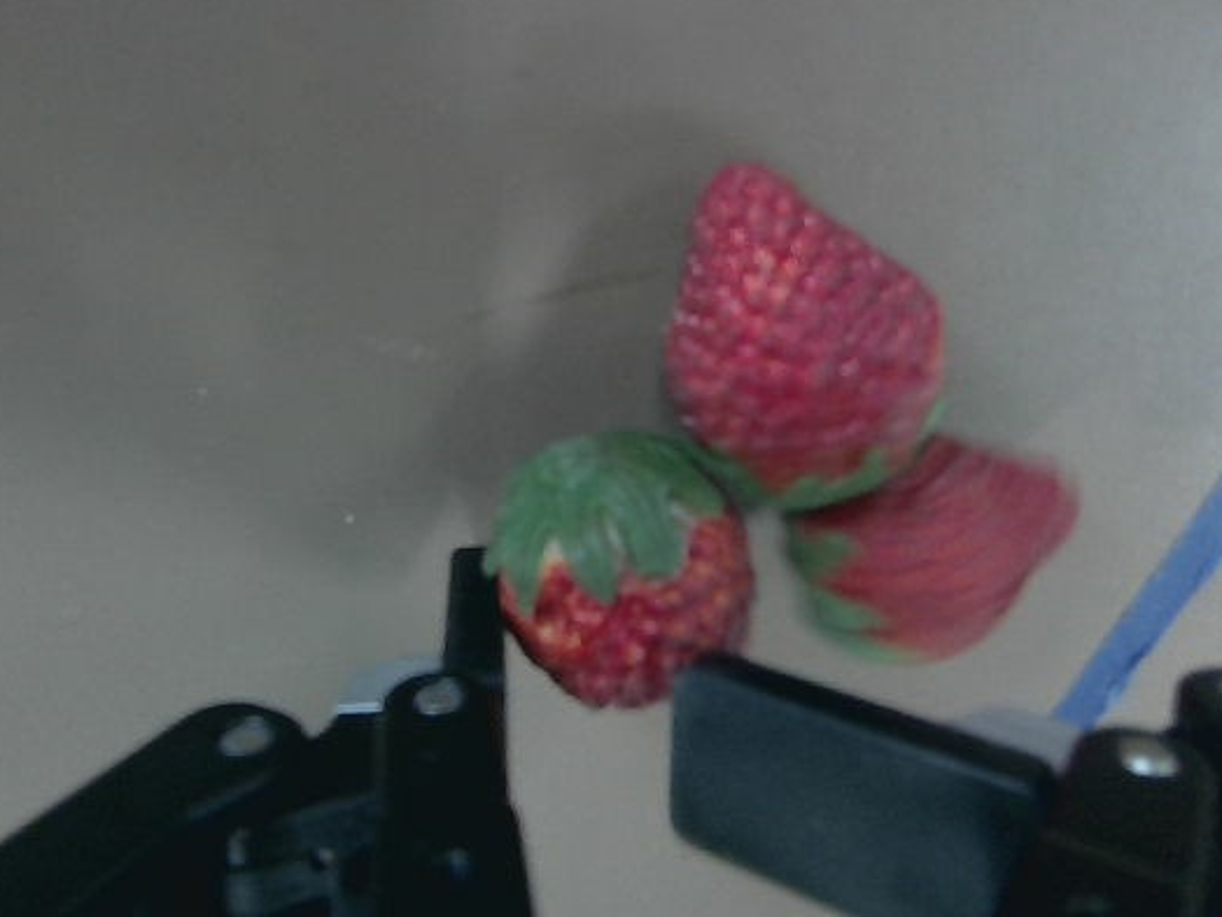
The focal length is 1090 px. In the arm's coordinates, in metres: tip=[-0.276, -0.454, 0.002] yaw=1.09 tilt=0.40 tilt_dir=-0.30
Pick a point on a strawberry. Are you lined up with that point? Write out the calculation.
Strawberry: pixel (619, 549)
Spot straight below the gripper: (577, 576)
Offset right in the image ≈ 0.001 m
Offset up in the image ≈ 0.033 m
Image right, in the arm's axes = (cos(yaw), sin(yaw)) = (cos(1.09), sin(1.09)) = (0.462, 0.887)
Image up, in the arm's axes = (-sin(yaw), cos(yaw)) = (-0.887, 0.462)
Move = offset right × image right + offset up × image up = 0.001 × (0.462, 0.887) + 0.033 × (-0.887, 0.462) = (-0.029, 0.016) m
Target = tip + move = (-0.276, -0.454) + (-0.029, 0.016) = (-0.305, -0.438) m
Length of the move = √((-0.029)² + 0.016²) = 0.033 m
Lined up (within 0.02 m)? 0.033 ≥ 0.02, so no
